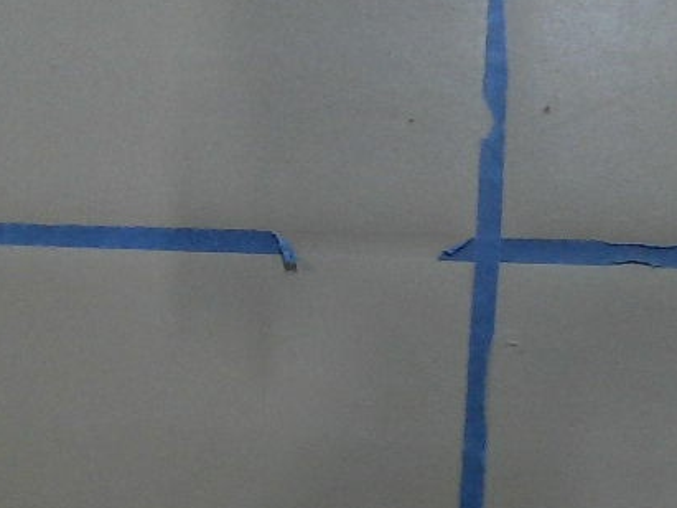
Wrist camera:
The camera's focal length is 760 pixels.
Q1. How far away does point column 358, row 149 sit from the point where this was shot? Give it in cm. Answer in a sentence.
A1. Point column 358, row 149 has a depth from the camera of 32.1 cm.

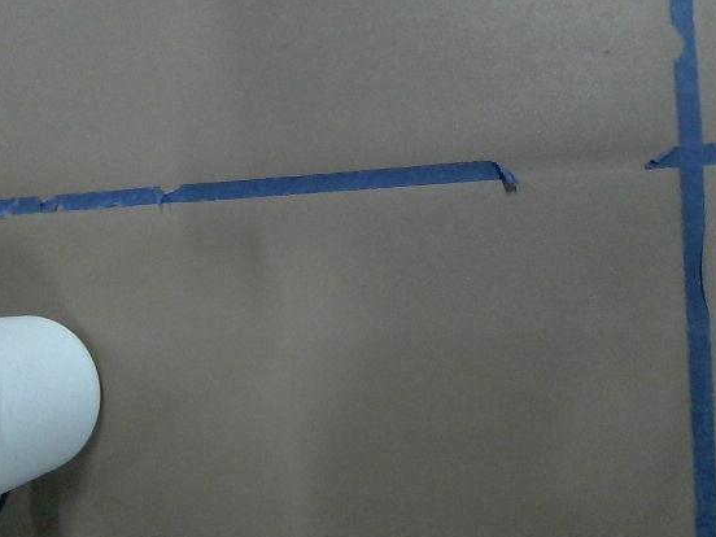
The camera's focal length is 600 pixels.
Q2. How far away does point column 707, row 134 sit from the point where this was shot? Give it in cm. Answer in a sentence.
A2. Point column 707, row 134 has a depth from the camera of 27.6 cm.

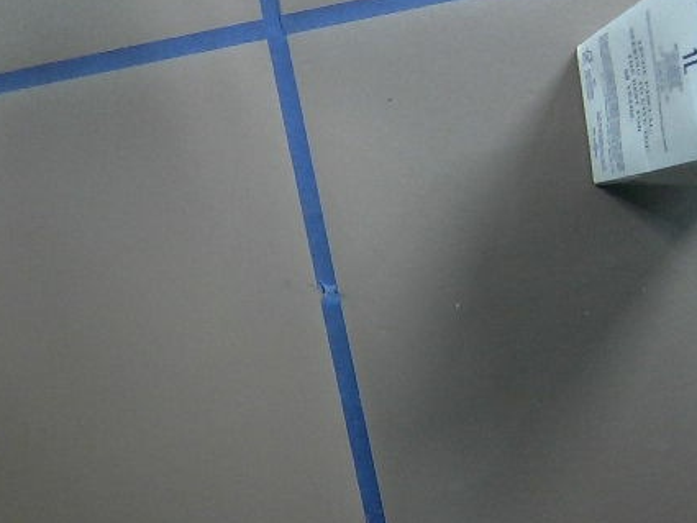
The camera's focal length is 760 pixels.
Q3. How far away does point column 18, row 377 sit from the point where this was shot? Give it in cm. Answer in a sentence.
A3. Point column 18, row 377 has a depth from the camera of 37.1 cm.

